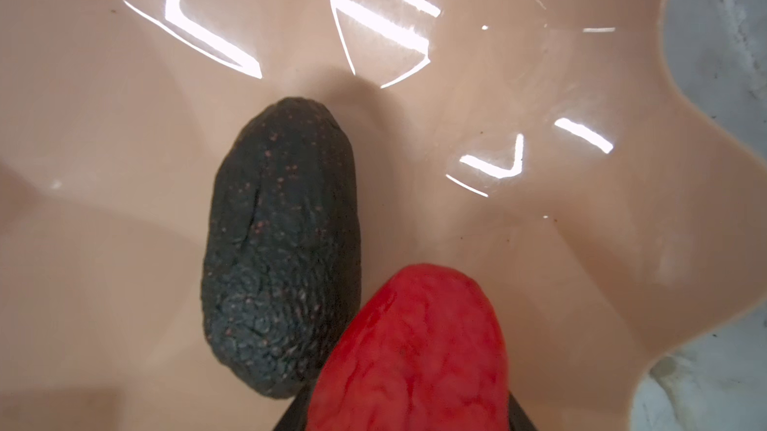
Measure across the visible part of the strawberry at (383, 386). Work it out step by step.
Actual span ≈ 4.3 cm
Edge pixels: (315, 386), (507, 386)
Span in the image = 507 − 315 = 192 px
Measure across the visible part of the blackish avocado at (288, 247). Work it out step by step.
Actual span ≈ 4.4 cm
Edge pixels: (206, 247), (360, 247)
Span in the image = 360 − 206 = 154 px
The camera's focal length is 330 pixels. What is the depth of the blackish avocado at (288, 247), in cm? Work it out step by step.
Depth = focal length × actual span / span in the image = 330 × 4.4 / 154 = 9.4 cm
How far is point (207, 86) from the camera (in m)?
0.125
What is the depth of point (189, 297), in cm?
12.9
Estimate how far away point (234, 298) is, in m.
0.092
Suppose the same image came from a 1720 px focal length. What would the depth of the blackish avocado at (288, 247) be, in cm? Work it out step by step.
Depth = focal length × actual span / span in the image = 1720 × 4.4 / 154 = 49.1 cm
